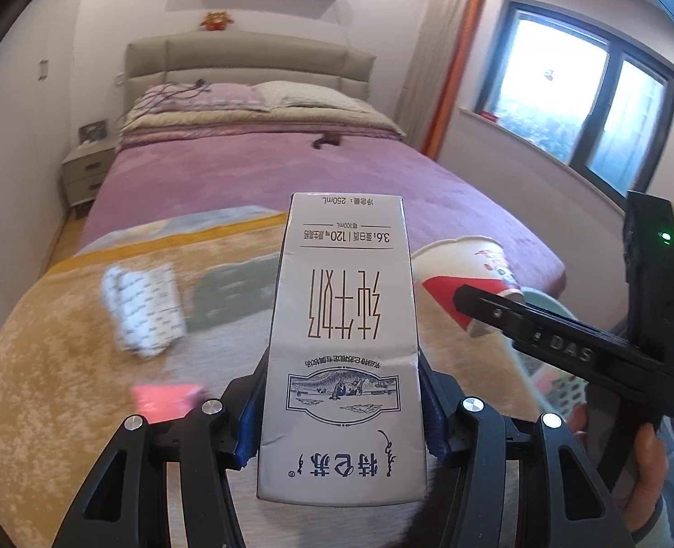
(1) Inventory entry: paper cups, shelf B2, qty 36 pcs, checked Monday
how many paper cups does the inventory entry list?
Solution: 36 pcs
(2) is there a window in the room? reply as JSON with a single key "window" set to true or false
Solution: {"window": true}
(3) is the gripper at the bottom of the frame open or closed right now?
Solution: It's partly open, with its jaws on either side of a carton.
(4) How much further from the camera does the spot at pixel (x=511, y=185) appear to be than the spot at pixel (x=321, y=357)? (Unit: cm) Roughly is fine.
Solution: Approximately 156 cm
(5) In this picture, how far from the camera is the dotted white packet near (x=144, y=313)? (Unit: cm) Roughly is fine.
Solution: Approximately 18 cm
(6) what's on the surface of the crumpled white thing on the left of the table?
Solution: It has rows of small dark marks printed all over it.
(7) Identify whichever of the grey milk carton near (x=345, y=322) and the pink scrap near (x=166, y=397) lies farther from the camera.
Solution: The pink scrap
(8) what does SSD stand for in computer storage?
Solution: solid-state drive
